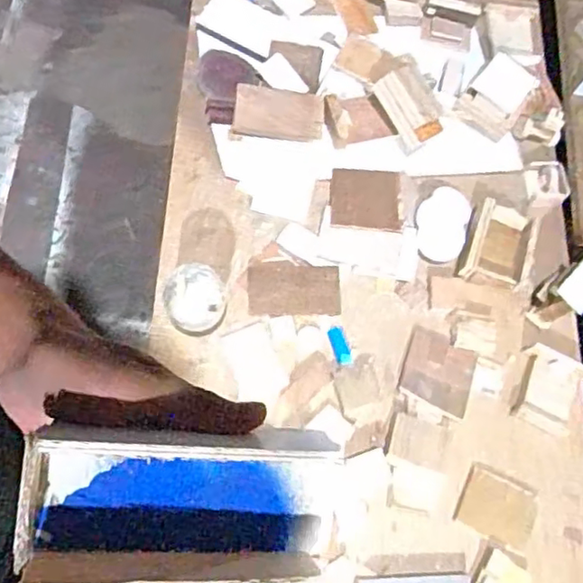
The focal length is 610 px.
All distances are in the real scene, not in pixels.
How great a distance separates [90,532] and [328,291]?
49.4cm

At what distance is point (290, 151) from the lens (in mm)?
785

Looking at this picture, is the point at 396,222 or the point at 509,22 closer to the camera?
the point at 396,222

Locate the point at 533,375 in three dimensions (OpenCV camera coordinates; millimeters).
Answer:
(286, 100, 722)

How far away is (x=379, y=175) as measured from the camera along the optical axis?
775mm

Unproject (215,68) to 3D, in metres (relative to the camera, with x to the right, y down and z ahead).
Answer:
(-0.101, -0.297, 0.814)

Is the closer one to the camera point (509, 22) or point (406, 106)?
point (406, 106)

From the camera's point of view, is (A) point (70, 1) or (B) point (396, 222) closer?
(B) point (396, 222)

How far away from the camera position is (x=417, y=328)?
737 mm

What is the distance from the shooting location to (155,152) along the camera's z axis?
1.606 metres

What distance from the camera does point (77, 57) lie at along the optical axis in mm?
1769

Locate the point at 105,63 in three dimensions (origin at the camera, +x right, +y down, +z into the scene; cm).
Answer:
(-54.3, -66.4, 178.4)

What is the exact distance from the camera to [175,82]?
1804 mm

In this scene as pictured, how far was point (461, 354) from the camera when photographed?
72.7 centimetres

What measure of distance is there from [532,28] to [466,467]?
2.095 feet

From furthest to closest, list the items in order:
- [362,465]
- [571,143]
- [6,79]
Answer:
1. [6,79]
2. [571,143]
3. [362,465]

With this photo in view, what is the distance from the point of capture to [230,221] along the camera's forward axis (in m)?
0.759

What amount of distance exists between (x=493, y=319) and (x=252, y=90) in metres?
0.415

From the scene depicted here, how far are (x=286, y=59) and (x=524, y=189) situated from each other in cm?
35.9

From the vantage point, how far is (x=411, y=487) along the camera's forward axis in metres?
0.660

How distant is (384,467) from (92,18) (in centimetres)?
165.2

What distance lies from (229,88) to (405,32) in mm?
281

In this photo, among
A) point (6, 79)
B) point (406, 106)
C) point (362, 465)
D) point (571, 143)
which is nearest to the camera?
point (362, 465)
